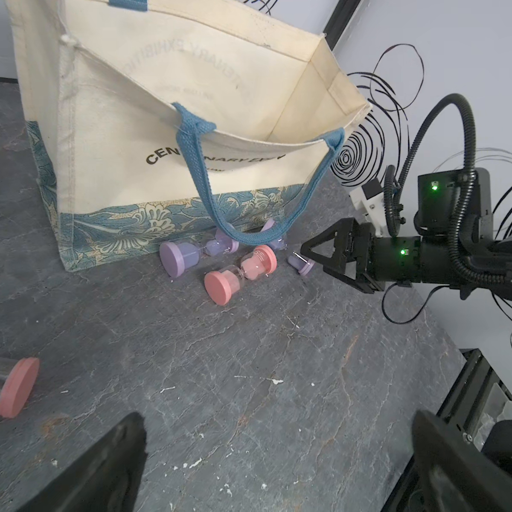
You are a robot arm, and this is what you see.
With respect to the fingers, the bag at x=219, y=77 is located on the left.
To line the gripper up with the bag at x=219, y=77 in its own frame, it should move 75 mm left and 117 mm up.
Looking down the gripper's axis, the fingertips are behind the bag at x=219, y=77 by 367 mm.
